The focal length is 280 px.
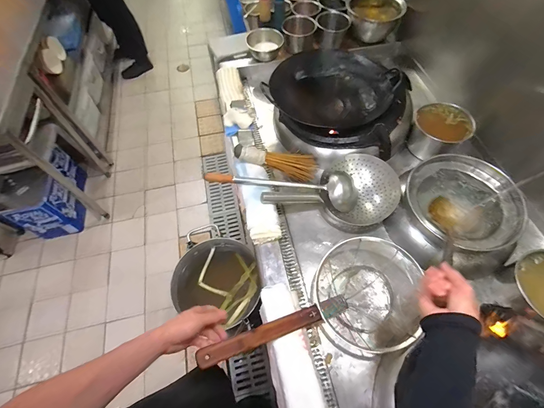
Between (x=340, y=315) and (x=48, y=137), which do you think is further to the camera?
(x=48, y=137)

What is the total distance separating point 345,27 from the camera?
49.64 inches

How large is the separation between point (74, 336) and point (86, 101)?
58.79 inches

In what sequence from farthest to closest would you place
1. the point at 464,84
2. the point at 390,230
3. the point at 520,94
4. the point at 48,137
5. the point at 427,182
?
the point at 48,137 > the point at 464,84 > the point at 520,94 > the point at 390,230 > the point at 427,182

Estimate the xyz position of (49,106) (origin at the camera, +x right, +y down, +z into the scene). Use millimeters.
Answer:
(-1195, -528, 1509)

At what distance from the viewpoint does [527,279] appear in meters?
0.75

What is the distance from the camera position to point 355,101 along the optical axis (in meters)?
1.10

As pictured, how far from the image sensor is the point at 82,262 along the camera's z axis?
5.362 feet

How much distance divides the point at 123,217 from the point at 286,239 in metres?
1.31

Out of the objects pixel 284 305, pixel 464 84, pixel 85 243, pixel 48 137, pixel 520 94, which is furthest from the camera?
pixel 85 243

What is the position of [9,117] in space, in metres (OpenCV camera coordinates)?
(-1.235, -0.408, 1.326)

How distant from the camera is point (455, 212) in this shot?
2.560 feet

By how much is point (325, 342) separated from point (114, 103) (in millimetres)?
2294

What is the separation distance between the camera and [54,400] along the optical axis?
41.8cm

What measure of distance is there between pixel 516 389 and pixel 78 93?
2466mm

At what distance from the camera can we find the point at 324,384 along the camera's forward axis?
0.72 m

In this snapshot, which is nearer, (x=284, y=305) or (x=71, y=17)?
(x=284, y=305)

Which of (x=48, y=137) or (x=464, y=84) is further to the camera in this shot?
(x=48, y=137)

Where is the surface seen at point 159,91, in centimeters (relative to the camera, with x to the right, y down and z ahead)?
(-96.3, -96.9, 237.6)

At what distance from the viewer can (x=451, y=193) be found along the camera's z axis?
0.83 meters

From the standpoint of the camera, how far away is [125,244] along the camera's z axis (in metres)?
1.69

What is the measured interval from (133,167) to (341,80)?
151.8 centimetres

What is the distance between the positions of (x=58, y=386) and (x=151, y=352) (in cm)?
14.1
